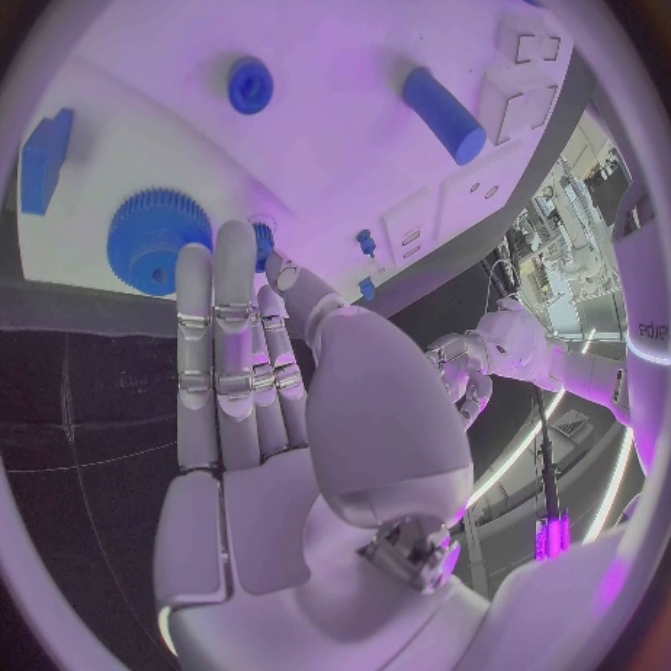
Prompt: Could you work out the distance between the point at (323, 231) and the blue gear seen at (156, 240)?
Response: 11.8cm.

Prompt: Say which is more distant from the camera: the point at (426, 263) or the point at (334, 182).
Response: The point at (426, 263).

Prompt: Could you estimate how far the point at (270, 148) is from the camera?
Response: 6.7cm.

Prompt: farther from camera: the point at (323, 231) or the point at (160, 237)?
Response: The point at (323, 231).

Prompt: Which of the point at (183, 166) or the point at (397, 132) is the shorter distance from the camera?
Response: The point at (183, 166).

